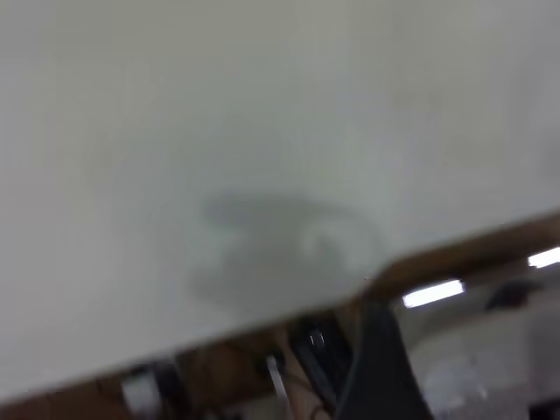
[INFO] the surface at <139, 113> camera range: 517 mm
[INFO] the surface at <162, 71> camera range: 512 mm
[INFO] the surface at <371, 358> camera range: 99 mm
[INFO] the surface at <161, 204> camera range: 525 mm
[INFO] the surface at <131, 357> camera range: 544 mm
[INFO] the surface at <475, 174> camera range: 506 mm
